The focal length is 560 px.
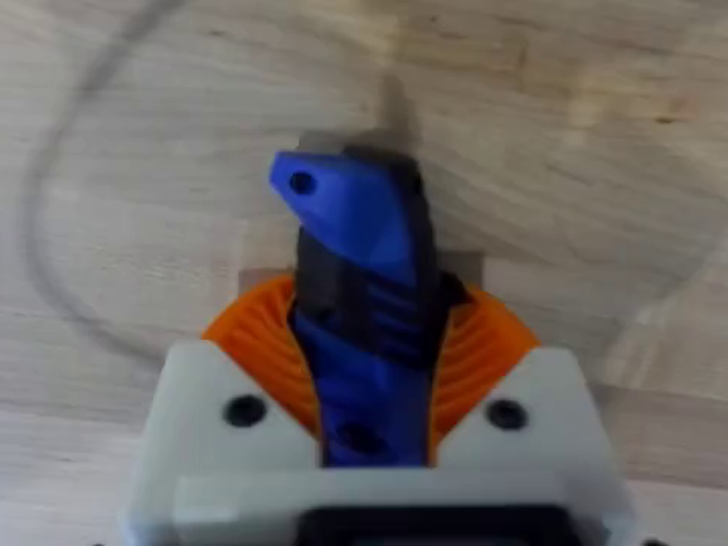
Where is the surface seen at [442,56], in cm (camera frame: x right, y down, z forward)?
(2.4, -6.6, 16.8)

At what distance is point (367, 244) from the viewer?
0.164 meters

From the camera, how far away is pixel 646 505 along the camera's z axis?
25.3cm

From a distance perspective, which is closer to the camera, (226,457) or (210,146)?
(226,457)

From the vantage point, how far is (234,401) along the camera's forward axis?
0.146 metres

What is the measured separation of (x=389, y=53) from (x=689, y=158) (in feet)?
0.351

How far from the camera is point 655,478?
0.806 feet

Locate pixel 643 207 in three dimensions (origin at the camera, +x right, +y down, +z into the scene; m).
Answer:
(0.097, -0.023, 0.192)

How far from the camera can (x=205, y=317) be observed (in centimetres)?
20.1

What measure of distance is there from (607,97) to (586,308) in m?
0.076

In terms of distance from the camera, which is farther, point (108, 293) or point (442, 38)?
point (108, 293)

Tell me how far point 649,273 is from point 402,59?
0.119 m

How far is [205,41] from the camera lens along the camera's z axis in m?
0.163

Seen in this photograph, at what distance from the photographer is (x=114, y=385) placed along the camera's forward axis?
21.1 centimetres

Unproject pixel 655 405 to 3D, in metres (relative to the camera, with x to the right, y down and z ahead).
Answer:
(0.120, 0.055, 0.229)

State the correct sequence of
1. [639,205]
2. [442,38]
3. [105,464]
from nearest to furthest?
1. [442,38]
2. [639,205]
3. [105,464]

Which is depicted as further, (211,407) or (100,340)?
(100,340)

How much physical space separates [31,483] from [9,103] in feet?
0.503

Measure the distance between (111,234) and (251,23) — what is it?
0.083 metres

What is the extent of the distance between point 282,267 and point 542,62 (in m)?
0.107

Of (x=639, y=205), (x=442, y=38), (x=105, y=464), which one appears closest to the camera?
(x=442, y=38)

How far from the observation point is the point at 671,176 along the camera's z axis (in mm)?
188

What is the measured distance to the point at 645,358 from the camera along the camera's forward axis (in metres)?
0.218
